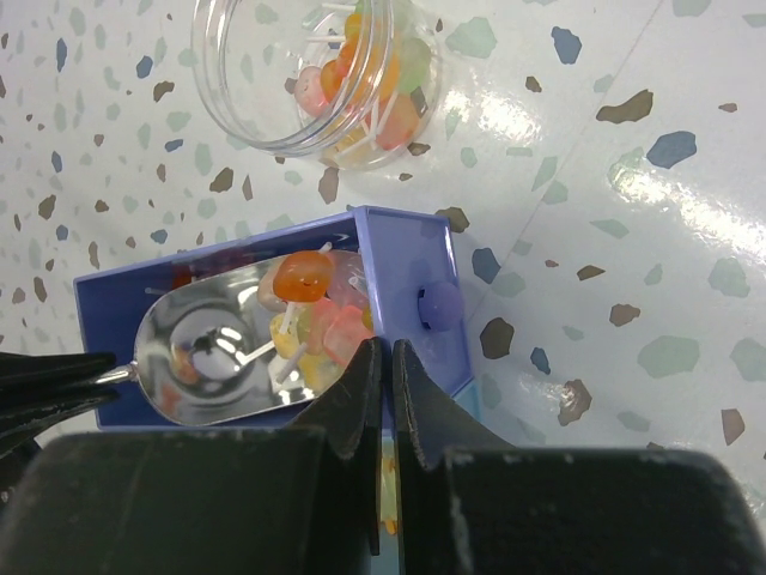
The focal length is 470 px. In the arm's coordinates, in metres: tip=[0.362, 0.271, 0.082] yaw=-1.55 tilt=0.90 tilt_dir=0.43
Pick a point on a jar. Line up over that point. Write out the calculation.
Jar: at (323, 72)
Where the gripper would land: (431, 335)
Offset right in the image ≈ -0.057 m
Offset up in the image ≈ 0.112 m
Image right, in the arm's axes = (cos(yaw), sin(yaw)) = (cos(-1.55), sin(-1.55)) = (0.021, -1.000)
Image up, in the arm's axes = (-sin(yaw), cos(yaw)) = (1.000, 0.021)
Move = offset right × image right + offset up × image up = -0.057 × (0.021, -1.000) + 0.112 × (1.000, 0.021) = (0.111, 0.059) m
New position = tip + move = (0.362, 0.271) + (0.111, 0.059) = (0.473, 0.330) m
Distance to move = √(0.111² + 0.059²) = 0.126 m
Lined up already (within 0.02 m)? 0.126 ≥ 0.02, so no
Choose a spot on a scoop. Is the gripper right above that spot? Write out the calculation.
Scoop: at (216, 347)
Where the gripper would land: (431, 335)
Offset right in the image ≈ -0.091 m
Offset up in the image ≈ -0.009 m
Image right, in the arm's axes = (cos(yaw), sin(yaw)) = (cos(-1.55), sin(-1.55)) = (0.021, -1.000)
Image up, in the arm's axes = (-sin(yaw), cos(yaw)) = (1.000, 0.021)
Move = offset right × image right + offset up × image up = -0.091 × (0.021, -1.000) + (-0.009) × (1.000, 0.021) = (-0.011, 0.091) m
New position = tip + move = (0.362, 0.271) + (-0.011, 0.091) = (0.351, 0.362) m
Distance to move = √((-0.011)² + 0.091²) = 0.092 m
Lined up (within 0.02 m)? 0.092 ≥ 0.02, so no
